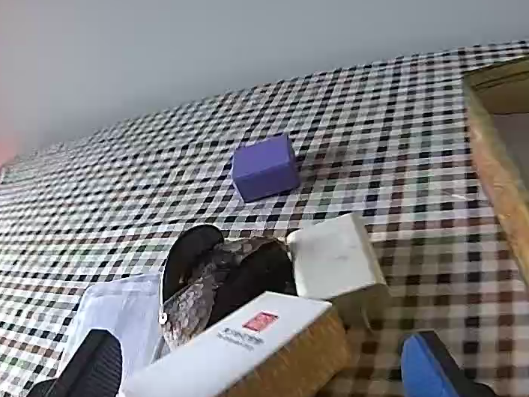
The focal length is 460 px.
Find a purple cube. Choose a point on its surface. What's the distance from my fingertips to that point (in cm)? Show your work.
Where the fingertips would meet: at (259, 342), depth ≈ 12.9 cm
Purple cube: at (264, 167), depth ≈ 27.5 cm
Forward = object depth - fingertip depth = 27.5 - 12.9 = 14.6 cm
Right of the fingertips ≈ 0.4 cm
Down from the fingertips ≈ -6.5 cm
Distance = sqrt(forward^2 + right^2 + down^2) = sqrt(14.6^2 + 0.4^2 + (-6.5)^2) = 16.0 cm
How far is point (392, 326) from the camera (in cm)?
18.2
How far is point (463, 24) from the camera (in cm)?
35.0
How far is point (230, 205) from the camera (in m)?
0.294
